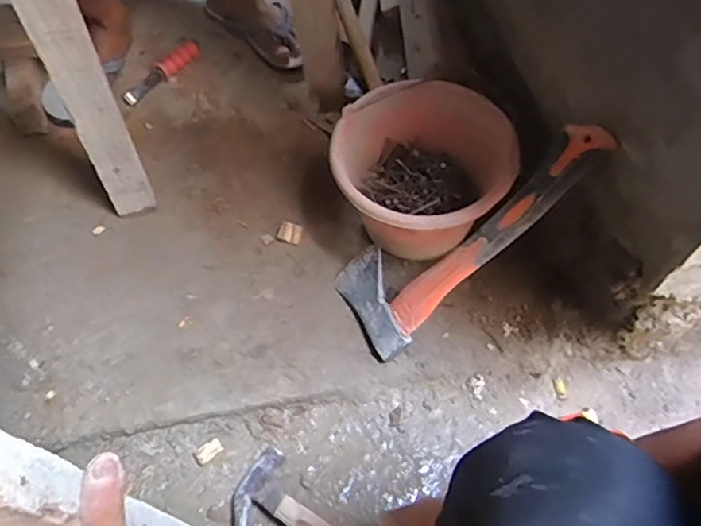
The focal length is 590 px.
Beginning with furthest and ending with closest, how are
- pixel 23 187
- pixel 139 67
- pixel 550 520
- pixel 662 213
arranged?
1. pixel 139 67
2. pixel 23 187
3. pixel 662 213
4. pixel 550 520

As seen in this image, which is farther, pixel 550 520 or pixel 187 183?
pixel 187 183

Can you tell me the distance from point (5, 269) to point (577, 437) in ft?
2.617

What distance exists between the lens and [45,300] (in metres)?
0.802

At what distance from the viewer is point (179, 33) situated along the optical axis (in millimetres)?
1138

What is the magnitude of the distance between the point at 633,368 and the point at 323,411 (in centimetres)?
42.0

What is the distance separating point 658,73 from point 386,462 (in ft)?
1.694

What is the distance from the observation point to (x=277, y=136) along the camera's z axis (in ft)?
3.217

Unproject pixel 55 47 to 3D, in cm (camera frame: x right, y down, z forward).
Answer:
(-32.0, -23.4, 63.7)

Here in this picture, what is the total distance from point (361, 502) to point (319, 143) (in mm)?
552

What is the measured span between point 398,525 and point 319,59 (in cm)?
60.5

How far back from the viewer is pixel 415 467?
0.728 meters

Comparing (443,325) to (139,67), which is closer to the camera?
(443,325)

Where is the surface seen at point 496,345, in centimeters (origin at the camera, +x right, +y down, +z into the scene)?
(19.6, 11.1, 79.1)

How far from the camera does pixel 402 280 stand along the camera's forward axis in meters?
0.851

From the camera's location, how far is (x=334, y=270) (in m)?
0.840

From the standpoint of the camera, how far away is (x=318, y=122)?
0.997 meters

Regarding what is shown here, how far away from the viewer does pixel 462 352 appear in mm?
789

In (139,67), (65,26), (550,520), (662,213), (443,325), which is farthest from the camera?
(139,67)

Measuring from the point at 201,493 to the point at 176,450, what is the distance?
0.061 m

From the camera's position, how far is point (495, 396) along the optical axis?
774 millimetres

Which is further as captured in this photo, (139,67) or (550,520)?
(139,67)

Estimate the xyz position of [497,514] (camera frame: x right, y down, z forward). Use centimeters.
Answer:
(7.5, 12.9, 30.1)
